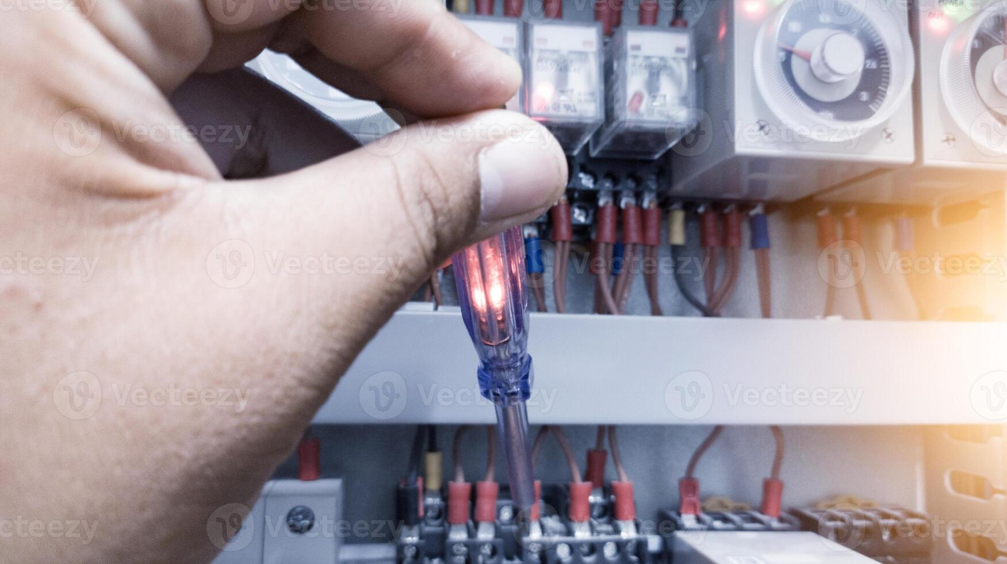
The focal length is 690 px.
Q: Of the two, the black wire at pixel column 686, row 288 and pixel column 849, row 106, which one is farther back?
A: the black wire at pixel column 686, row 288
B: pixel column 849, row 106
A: A
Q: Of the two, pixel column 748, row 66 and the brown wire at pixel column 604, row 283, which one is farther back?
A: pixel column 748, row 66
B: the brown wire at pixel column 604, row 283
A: B
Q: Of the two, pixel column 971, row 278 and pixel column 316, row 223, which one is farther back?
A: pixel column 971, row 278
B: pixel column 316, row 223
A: A
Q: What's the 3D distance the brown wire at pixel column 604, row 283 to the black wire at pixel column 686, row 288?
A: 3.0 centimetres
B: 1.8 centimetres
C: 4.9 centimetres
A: A
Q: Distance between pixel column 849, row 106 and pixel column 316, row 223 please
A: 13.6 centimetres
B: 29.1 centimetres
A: A
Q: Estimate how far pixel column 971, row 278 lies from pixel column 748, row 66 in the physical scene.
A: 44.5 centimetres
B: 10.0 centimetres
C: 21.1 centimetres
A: B
